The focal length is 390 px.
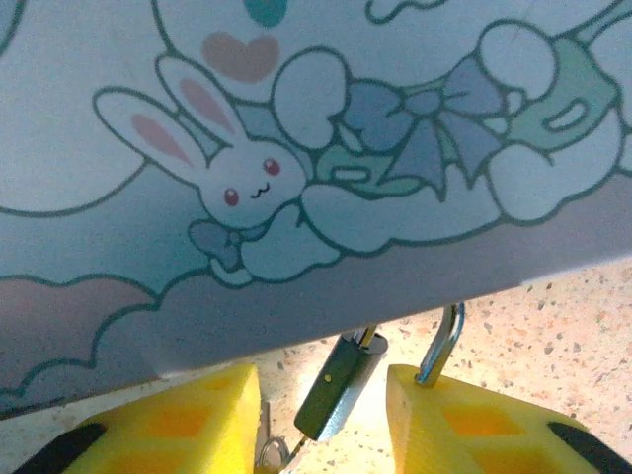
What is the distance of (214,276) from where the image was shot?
57mm

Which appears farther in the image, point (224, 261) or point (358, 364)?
point (358, 364)

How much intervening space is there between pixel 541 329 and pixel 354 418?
2.85 inches

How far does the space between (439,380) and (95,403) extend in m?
0.12

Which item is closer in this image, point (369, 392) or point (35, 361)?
point (35, 361)

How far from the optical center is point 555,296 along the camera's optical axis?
0.13 metres

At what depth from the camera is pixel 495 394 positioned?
0.07 meters

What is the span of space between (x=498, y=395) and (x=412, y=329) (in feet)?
0.20

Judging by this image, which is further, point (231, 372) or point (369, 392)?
point (369, 392)

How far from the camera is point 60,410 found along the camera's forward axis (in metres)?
0.14

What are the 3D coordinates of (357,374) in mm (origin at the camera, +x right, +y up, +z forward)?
(9, -31, 90)

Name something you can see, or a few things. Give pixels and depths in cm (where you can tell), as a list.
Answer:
- small ring (269, 456)
- key (299, 444)
- dark-blue padlock (341, 380): 9.0 cm
- cartoon tin (296, 148)

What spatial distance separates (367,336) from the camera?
0.09m

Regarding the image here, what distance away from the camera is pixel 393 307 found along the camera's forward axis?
0.198ft

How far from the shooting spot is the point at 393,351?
0.13 m

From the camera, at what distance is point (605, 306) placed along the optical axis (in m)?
0.13

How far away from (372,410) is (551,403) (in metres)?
0.06

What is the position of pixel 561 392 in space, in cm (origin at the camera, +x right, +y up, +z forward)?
(8.7, -5.4, 13.6)
